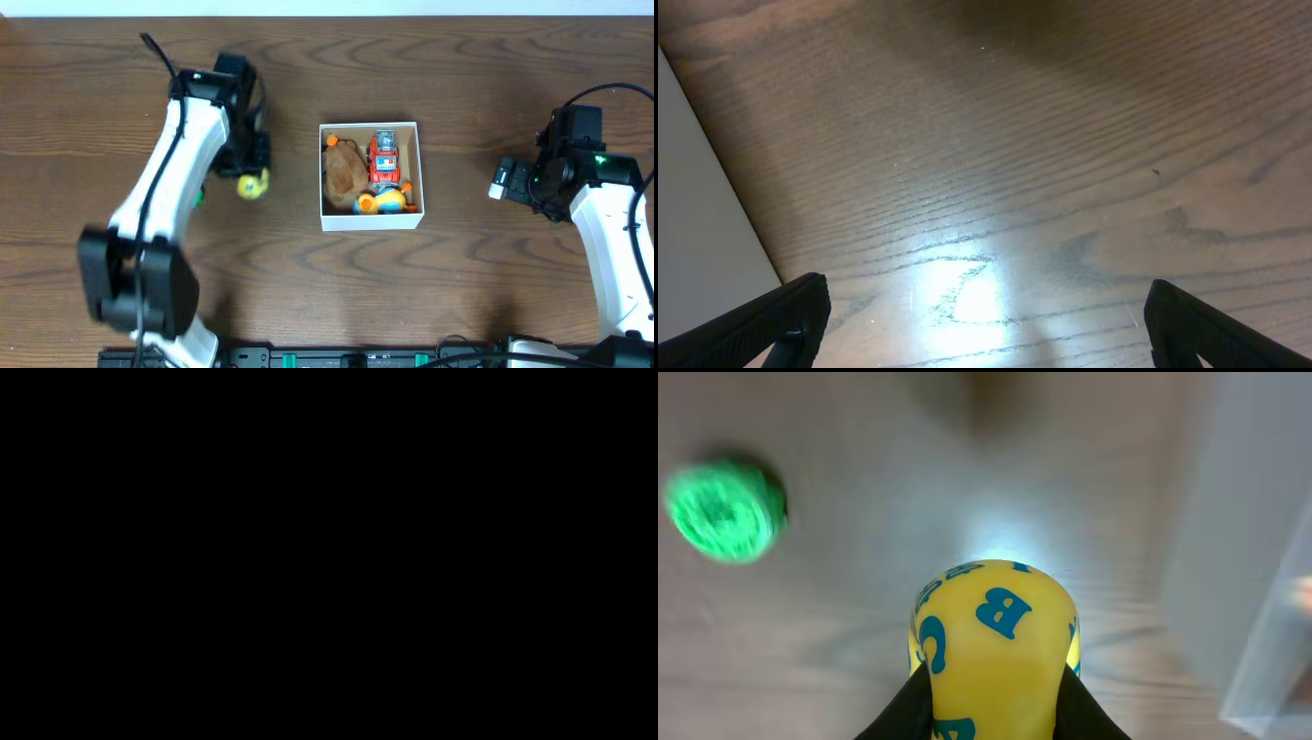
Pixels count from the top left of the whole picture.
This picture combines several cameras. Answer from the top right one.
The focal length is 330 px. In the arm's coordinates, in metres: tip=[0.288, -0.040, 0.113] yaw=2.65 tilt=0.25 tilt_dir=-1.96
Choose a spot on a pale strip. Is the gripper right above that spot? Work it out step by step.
Pale strip: at (704, 204)
Spot straight below the gripper: (988, 201)
Error right in the picture ≈ -0.174 m
Error up in the picture ≈ 0.002 m
Picture right, in the arm's axes = (cos(yaw), sin(yaw)) = (cos(2.65), sin(2.65)) = (-0.882, 0.472)
Picture up, in the arm's axes = (-sin(yaw), cos(yaw)) = (-0.472, -0.882)
Move = error right × picture right + error up × picture up = -0.174 × (-0.882, 0.472) + 0.002 × (-0.472, -0.882) = (0.153, -0.084) m
Goal = tip + move = (0.288, -0.040) + (0.153, -0.084) = (0.441, -0.124) m
Length of the move = √(0.153² + (-0.084)²) = 0.175 m
Lined up (within 0.02 m)? 0.175 ≥ 0.02, so no
